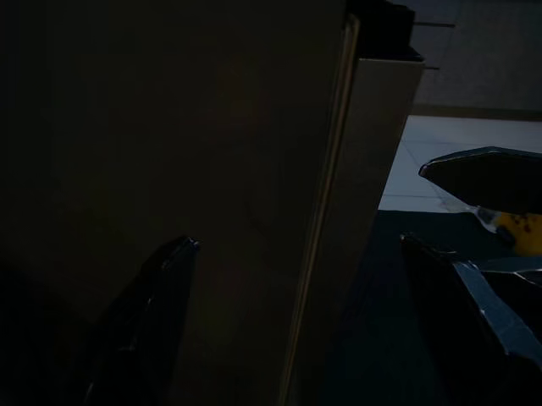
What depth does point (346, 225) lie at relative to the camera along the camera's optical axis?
1.039 feet

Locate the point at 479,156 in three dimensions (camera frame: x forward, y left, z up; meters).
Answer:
(0.155, -0.093, 0.020)

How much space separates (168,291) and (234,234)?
23.6 centimetres

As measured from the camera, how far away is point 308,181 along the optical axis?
290 mm

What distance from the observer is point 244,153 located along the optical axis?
10.68 inches

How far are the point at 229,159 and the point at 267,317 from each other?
0.21 m

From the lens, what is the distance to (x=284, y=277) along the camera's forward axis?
1.175 ft

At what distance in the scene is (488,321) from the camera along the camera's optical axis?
2.68 inches

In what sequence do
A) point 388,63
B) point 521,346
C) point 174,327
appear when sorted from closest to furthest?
point 521,346, point 174,327, point 388,63

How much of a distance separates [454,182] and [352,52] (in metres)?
0.12

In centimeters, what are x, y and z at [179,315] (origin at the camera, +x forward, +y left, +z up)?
(9.3, 2.6, -3.1)

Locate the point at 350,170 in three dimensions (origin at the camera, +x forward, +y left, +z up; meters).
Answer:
(0.284, -0.062, 0.025)

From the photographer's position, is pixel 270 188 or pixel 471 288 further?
pixel 270 188

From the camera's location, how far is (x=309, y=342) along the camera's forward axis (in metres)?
0.43

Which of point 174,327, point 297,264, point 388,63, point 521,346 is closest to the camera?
point 521,346

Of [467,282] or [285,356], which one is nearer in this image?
[467,282]

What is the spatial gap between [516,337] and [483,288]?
0.040 feet

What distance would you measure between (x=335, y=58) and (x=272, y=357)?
0.39m

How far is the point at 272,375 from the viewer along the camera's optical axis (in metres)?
0.50

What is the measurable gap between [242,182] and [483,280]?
0.22 metres

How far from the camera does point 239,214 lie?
306 millimetres

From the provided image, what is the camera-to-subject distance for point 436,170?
0.16 metres
